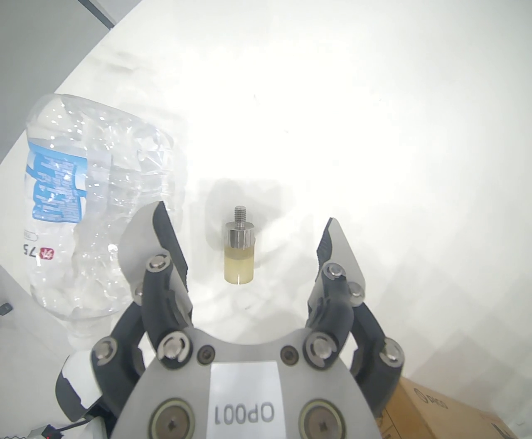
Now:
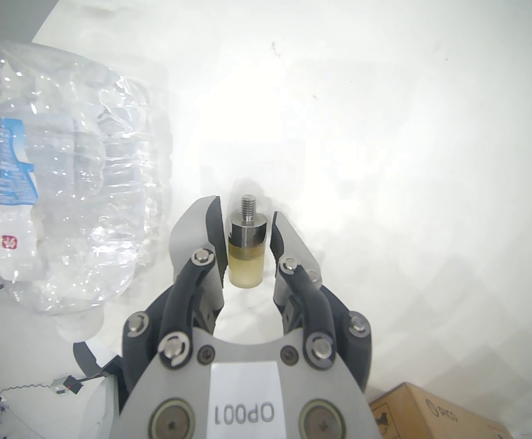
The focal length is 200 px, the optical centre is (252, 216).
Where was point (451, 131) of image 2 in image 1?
[392, 155]
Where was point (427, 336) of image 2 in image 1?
[403, 324]
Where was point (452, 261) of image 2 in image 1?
[410, 255]
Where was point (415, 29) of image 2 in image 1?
[357, 85]
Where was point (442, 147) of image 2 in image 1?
[386, 167]
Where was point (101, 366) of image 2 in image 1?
[86, 408]
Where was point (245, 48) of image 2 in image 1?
[238, 103]
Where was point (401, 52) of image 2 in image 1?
[349, 102]
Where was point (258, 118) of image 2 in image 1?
[250, 151]
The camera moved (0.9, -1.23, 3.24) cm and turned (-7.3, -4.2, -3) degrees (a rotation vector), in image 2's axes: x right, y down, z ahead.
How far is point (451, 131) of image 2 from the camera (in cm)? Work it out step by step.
Match in image 1: (392, 155)
Lens distortion: too large to triangulate
Depth by eye ≈ 11.3 cm
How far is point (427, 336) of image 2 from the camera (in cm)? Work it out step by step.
Match in image 1: (403, 324)
Lens distortion: too large to triangulate
Depth by eye ≈ 17.1 cm
